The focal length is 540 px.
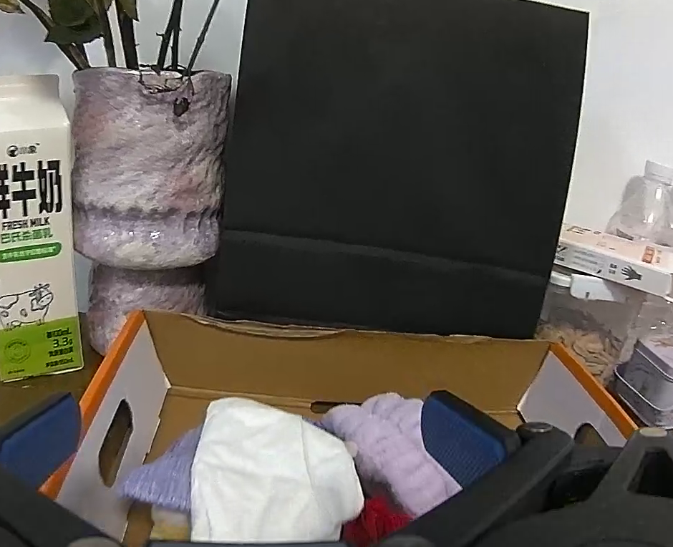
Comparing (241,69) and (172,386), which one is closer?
(241,69)

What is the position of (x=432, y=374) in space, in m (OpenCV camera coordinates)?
(0.075, 0.077, 0.404)

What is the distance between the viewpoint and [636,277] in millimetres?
381

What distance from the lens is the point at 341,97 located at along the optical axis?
36.0 cm

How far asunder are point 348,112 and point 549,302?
0.226 meters

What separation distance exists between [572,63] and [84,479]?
39.9 cm

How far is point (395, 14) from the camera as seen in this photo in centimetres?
34.3

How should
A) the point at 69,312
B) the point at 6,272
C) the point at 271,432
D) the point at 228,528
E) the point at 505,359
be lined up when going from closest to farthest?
the point at 228,528
the point at 271,432
the point at 6,272
the point at 69,312
the point at 505,359

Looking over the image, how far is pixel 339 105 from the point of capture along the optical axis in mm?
362

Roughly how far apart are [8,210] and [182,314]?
0.147 meters

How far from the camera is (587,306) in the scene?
1.393 feet

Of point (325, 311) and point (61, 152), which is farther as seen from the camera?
point (325, 311)

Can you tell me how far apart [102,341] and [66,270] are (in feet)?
0.241

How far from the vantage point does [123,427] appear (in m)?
0.286

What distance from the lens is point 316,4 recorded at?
34.1 cm

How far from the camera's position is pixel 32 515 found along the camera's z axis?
0.060 meters

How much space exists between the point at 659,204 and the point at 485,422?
474 mm

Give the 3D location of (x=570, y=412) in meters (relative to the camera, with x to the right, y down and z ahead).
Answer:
(0.178, 0.102, 0.363)

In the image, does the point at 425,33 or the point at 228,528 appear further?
the point at 425,33

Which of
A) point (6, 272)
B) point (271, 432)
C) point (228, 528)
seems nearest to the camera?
point (228, 528)

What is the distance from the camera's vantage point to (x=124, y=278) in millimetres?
392

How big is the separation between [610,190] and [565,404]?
0.808 feet

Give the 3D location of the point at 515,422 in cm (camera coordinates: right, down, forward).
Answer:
(15.1, 12.1, 41.5)
